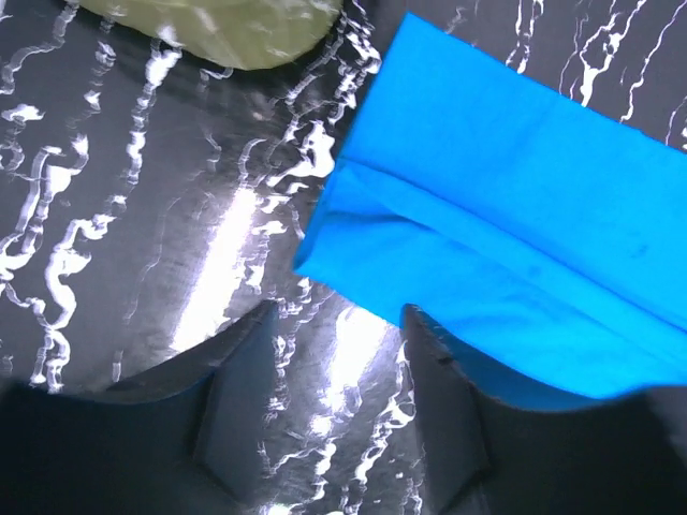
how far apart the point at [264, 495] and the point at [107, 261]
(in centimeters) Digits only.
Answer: 22.6
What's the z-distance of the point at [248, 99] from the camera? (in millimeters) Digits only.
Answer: 298
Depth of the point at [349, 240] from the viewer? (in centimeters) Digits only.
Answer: 31.4
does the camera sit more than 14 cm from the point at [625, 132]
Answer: Yes
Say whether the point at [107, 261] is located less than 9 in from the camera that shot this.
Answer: No
